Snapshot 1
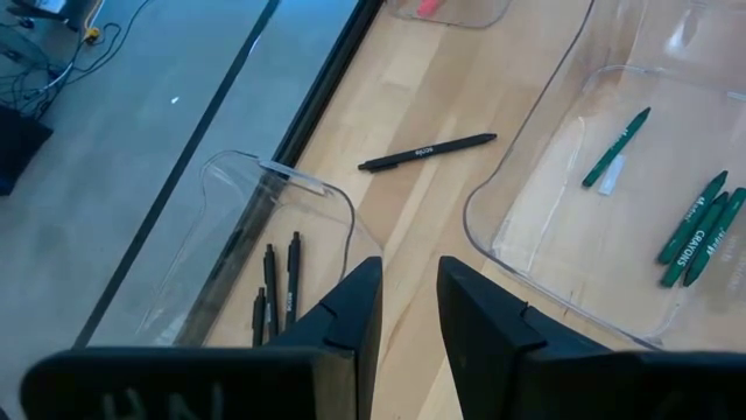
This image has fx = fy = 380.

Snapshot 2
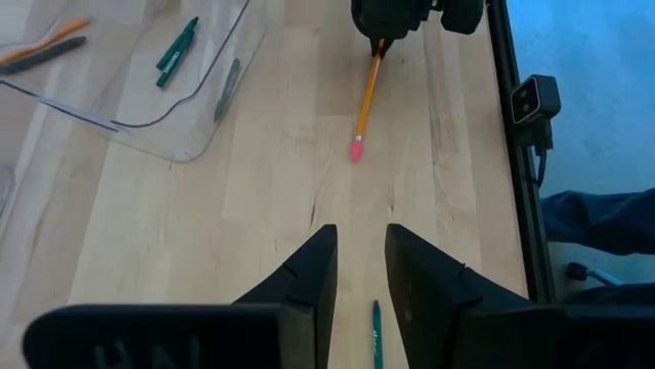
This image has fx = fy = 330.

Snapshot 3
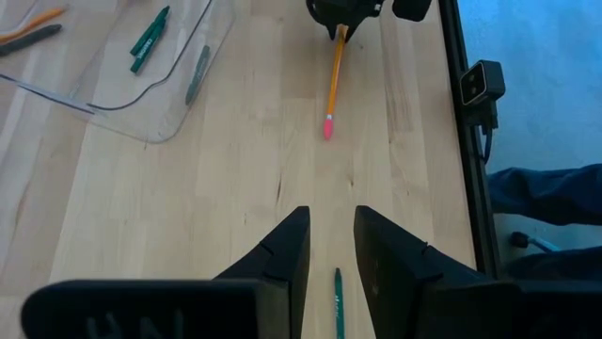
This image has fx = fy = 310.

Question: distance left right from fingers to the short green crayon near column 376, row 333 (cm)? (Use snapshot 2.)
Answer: 3.5 to the right

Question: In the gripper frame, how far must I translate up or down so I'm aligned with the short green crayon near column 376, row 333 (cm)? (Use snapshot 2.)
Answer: 19.3 down

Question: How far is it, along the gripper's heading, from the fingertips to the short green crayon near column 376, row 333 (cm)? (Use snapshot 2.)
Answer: 16.4

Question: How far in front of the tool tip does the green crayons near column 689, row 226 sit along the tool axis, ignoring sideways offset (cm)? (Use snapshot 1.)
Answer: 17.7

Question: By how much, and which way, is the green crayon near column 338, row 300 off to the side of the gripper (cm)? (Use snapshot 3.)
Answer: 2.7 to the right

